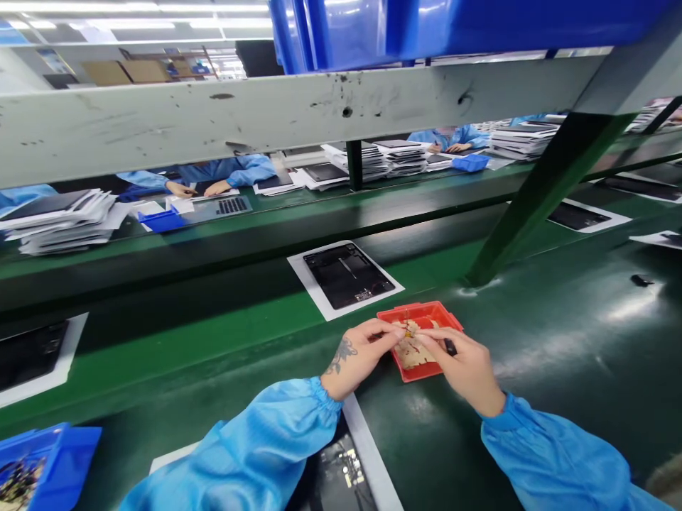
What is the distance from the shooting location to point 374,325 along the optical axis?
0.31 meters

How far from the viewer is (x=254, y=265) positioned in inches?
25.85

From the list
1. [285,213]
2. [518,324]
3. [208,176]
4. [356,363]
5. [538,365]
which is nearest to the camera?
[356,363]

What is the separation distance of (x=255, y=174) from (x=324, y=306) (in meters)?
0.96

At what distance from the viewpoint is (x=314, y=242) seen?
71.9 centimetres

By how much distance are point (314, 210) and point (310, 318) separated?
666 millimetres

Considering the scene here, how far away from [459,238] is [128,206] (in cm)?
133.8

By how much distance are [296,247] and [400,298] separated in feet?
1.24

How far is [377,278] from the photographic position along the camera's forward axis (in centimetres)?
55.4

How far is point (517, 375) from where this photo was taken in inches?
13.88

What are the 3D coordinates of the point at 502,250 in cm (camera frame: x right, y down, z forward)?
(28.0, -1.3, 37.4)

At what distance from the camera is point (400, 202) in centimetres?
106.2

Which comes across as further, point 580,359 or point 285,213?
point 285,213

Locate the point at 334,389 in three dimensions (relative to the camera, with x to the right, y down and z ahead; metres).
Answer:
(-0.007, 0.205, 0.263)

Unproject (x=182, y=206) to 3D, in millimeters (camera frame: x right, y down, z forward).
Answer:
(-679, -278, 1008)

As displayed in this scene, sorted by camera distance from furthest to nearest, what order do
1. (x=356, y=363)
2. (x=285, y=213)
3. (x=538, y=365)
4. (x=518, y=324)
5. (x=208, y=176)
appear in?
(x=208, y=176) → (x=285, y=213) → (x=518, y=324) → (x=538, y=365) → (x=356, y=363)

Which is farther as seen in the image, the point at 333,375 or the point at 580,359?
the point at 580,359

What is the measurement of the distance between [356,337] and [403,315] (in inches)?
7.57

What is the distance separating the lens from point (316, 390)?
0.852 ft

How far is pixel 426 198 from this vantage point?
42.43 inches

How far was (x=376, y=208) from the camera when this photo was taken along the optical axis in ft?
3.45

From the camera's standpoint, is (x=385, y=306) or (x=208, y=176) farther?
(x=208, y=176)

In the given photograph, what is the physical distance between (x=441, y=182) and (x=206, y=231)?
107.8 centimetres
